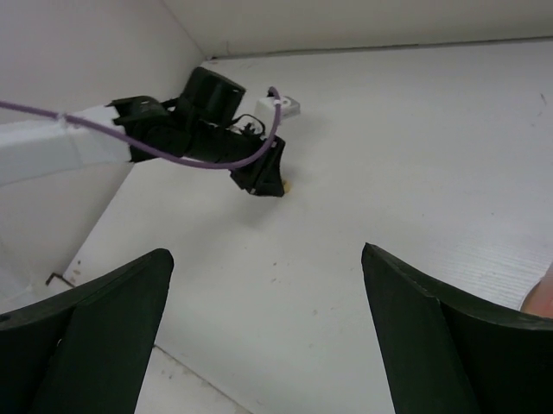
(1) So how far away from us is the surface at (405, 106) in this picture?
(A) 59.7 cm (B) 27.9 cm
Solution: A
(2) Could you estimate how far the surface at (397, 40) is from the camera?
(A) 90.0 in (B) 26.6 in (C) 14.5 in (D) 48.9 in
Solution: B
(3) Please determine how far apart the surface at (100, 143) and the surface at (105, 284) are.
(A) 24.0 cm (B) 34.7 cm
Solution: B
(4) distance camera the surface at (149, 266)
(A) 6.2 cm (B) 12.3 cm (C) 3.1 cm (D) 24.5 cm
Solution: B
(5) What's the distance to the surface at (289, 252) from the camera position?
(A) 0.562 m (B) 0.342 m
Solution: A
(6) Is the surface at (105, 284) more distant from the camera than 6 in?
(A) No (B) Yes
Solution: A
